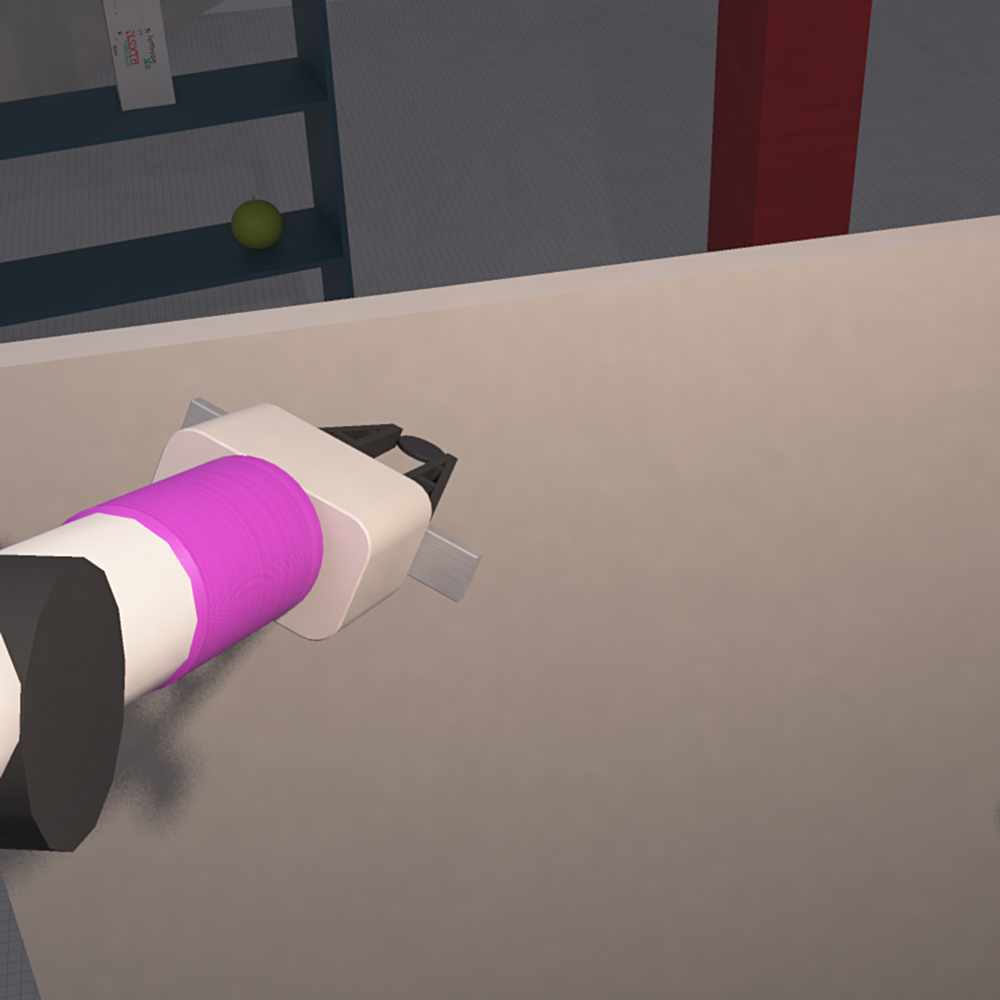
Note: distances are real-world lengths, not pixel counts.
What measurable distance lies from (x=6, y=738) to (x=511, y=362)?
17.89 inches

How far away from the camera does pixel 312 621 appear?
456 millimetres

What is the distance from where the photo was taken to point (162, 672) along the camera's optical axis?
1.234ft

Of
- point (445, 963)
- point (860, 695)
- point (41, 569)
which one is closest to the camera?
point (41, 569)

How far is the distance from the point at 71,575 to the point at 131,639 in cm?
4.3

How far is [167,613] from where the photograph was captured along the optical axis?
372 mm

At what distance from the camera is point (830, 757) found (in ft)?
2.952

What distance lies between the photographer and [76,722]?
322mm

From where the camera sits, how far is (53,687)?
309mm

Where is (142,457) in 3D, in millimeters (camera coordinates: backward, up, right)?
(-698, 18, -155)

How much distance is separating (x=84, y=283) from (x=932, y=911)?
160.0 cm

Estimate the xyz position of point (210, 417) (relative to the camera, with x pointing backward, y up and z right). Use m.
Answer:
(-0.506, 0.026, -0.091)

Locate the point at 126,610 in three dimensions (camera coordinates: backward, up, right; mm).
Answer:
(-357, -24, -83)

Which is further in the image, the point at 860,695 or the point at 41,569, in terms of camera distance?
the point at 860,695

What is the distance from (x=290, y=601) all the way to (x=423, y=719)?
0.391m

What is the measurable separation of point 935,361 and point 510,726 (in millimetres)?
281

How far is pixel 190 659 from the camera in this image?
390 millimetres

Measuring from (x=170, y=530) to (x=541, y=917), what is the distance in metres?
0.598

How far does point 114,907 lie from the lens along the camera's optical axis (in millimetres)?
851

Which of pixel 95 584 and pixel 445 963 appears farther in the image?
pixel 445 963

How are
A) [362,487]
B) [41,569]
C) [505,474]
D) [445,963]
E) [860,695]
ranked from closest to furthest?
[41,569], [362,487], [505,474], [860,695], [445,963]

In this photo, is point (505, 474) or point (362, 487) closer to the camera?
point (362, 487)

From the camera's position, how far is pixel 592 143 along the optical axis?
3736 mm
